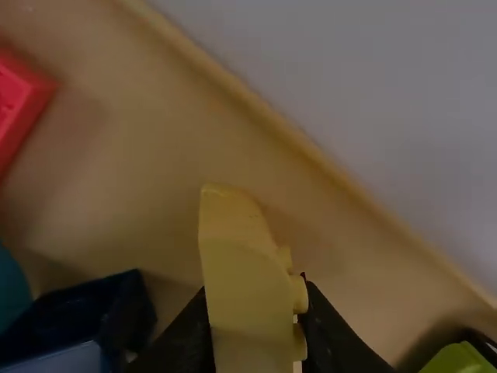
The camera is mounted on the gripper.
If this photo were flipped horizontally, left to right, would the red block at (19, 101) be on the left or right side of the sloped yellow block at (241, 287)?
Right.
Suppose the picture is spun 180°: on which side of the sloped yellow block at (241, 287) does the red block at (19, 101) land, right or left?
Right.
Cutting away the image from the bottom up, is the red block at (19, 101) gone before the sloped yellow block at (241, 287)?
No.
